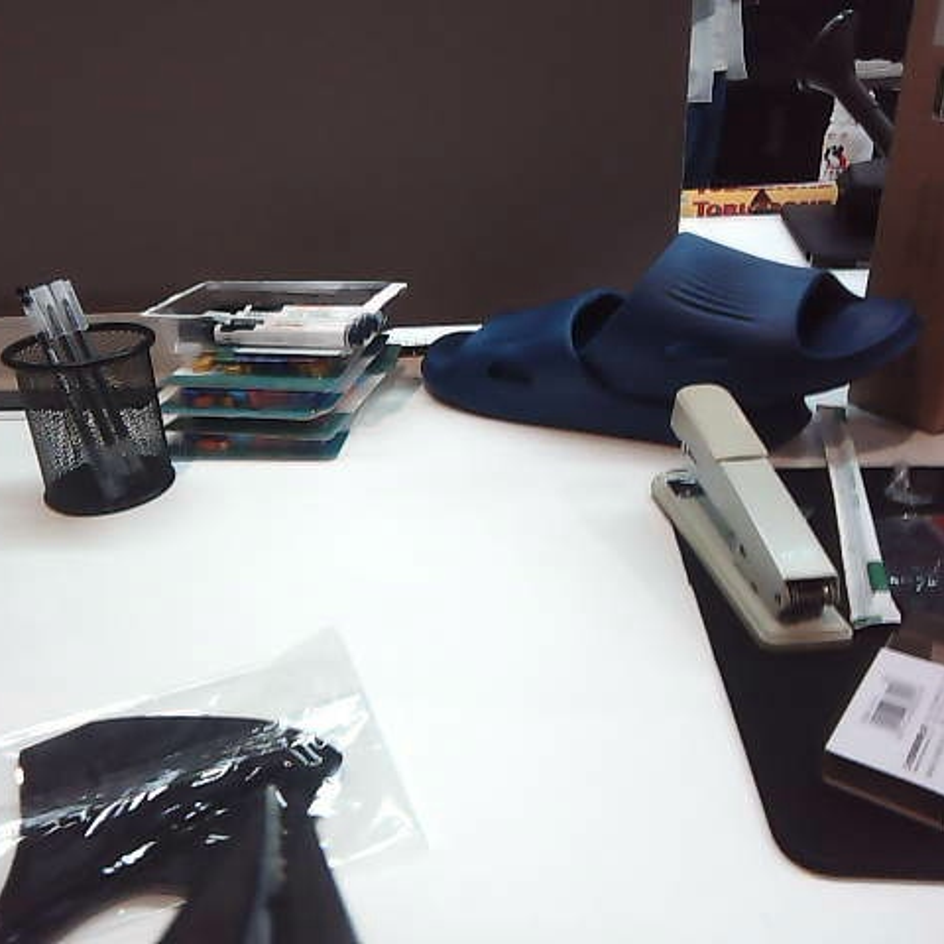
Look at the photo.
Query: How far is the stapler located at (754, 520) from where the fingertips are? I need it in m. Leave out the unit.
Result: 0.34
Query: How far is the mask located at (117, 777) from where the fingertips are? I need it in m. Leave out the unit.
Result: 0.27
Query: How far is the small box located at (905, 730) from where the fingertips are? I need it in m. Leave out the unit.
Result: 0.29
